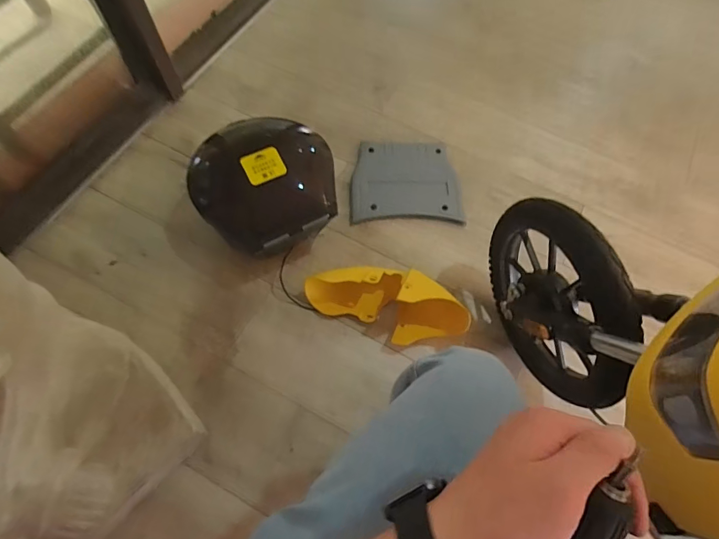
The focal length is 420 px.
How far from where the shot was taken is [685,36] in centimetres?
135.8

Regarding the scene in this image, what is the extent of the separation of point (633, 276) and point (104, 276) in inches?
49.06

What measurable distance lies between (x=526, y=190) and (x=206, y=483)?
988mm

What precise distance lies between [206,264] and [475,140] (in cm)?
77.8

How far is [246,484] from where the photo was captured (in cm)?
79.7

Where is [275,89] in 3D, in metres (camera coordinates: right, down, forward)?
(-0.260, -0.558, 1.297)

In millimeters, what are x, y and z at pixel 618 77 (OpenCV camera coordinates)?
(788, -584, 1256)

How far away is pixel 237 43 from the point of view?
1.312 meters

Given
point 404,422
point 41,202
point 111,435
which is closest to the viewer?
point 404,422

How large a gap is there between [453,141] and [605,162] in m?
0.425

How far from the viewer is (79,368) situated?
745 millimetres

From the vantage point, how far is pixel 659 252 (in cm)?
104.2

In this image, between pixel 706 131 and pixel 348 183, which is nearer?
pixel 348 183

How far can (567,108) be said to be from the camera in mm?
1183

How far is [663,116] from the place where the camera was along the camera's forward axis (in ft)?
3.990

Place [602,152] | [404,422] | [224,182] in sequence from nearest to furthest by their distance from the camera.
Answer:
[404,422]
[224,182]
[602,152]

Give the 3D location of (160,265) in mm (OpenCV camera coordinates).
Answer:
(-461, -9, 978)

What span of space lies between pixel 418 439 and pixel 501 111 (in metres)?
1.053

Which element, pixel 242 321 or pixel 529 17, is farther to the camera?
pixel 529 17

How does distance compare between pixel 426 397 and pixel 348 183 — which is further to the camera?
pixel 348 183

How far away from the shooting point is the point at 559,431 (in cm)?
23.3

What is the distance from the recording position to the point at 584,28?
1.329 meters

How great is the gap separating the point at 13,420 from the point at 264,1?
1362mm
